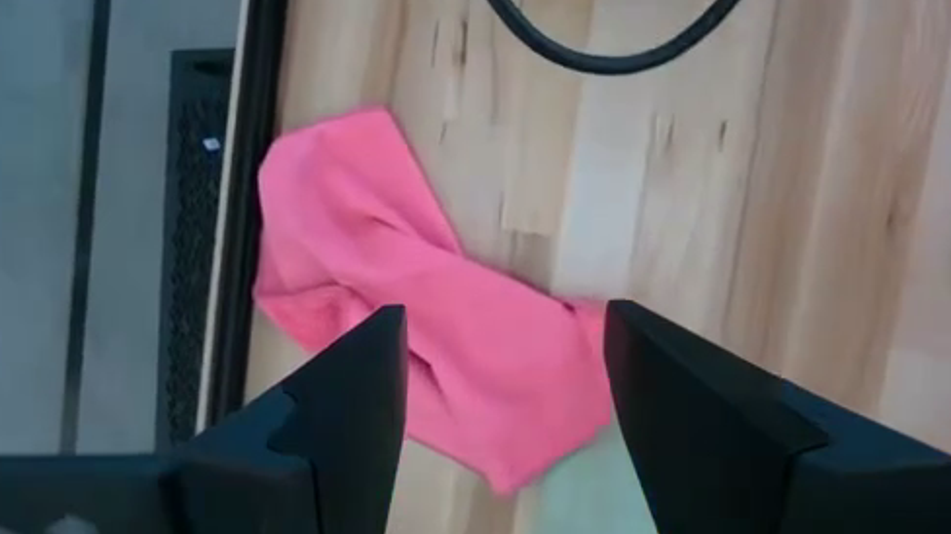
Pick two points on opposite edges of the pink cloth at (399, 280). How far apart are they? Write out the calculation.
True size ≈ 27.8 cm
Edge pixels: (267, 160), (581, 444)
Size in pixels = √((581 - 267)² + (444 - 160)²) = 423 px
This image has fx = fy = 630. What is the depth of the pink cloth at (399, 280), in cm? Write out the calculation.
Depth = focal length × true size / size in pixels = 630 × 27.8 / 423 = 41.4 cm
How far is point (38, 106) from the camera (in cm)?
188.8
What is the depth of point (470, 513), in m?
0.411
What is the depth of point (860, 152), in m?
0.315
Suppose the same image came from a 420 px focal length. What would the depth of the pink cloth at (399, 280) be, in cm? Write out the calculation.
Depth = focal length × true size / size in pixels = 420 × 27.8 / 423 = 27.6 cm
